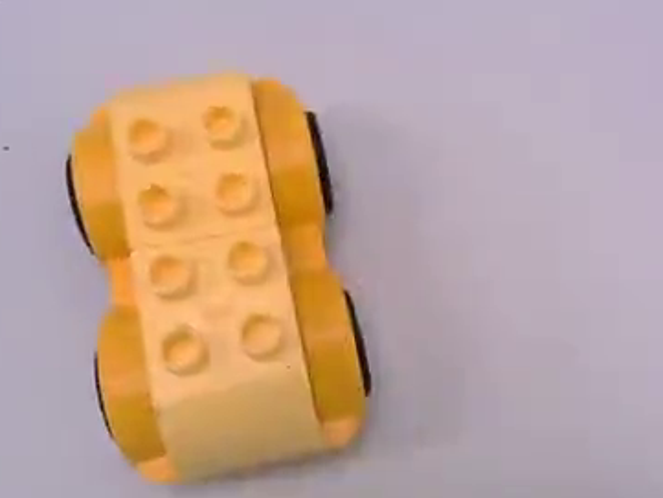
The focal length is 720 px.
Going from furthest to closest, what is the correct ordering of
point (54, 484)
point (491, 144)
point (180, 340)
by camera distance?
point (491, 144)
point (54, 484)
point (180, 340)

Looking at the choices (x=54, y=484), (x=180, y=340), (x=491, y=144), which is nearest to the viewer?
(x=180, y=340)

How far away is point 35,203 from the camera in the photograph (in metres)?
0.201

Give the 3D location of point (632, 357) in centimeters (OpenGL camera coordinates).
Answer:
(8.1, -2.9, -18.6)

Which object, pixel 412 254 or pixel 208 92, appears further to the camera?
pixel 412 254

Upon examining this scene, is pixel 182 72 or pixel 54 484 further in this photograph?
pixel 182 72

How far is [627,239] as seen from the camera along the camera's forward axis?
0.645 ft

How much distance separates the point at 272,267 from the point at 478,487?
3.05 inches

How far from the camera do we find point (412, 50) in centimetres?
21.6

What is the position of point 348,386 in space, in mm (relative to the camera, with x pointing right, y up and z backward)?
(4, -31, -158)

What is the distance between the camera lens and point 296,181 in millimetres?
173

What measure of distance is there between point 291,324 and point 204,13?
11.3cm

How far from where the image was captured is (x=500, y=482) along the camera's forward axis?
0.175m

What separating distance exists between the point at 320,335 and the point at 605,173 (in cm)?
10.2

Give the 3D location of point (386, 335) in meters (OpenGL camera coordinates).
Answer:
(0.015, -0.023, -0.188)

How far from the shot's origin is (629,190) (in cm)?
20.2

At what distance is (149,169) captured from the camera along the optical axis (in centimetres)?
16.1

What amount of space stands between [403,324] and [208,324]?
0.059 m

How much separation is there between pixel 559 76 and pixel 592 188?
36 millimetres

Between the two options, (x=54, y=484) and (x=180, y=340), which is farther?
(x=54, y=484)

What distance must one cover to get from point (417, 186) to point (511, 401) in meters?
0.064

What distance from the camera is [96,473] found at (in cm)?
17.8

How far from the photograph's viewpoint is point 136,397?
0.153m
